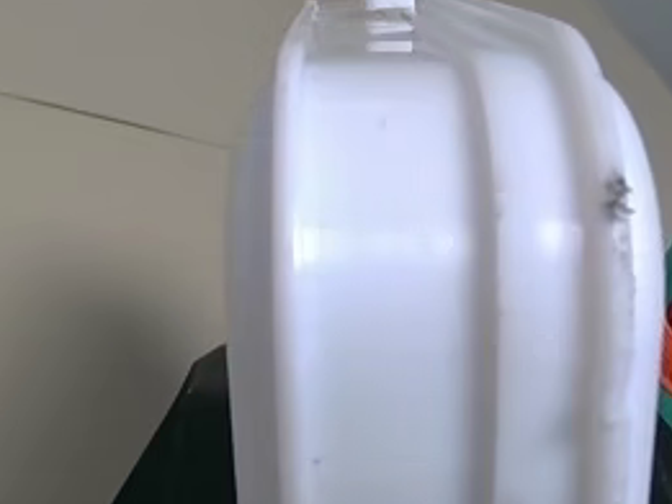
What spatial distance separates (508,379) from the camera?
0.069 metres

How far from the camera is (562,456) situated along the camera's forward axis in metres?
0.069

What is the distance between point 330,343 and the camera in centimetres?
6.9

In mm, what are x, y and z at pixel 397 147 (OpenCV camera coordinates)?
(4, -7, 73)

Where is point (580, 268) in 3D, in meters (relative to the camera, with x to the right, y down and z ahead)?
(0.016, 0.001, 0.068)

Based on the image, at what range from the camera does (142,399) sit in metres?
0.337

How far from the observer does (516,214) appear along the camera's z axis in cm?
6.9

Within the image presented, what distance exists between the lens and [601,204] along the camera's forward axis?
6.9 centimetres

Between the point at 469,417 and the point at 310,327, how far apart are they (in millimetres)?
13

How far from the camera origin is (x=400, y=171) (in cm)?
7.2

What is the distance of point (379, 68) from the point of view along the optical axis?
0.256 ft

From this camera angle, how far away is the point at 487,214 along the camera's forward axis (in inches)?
2.74

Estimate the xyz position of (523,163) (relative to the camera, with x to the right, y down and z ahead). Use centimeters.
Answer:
(1.3, -0.6, 7.1)
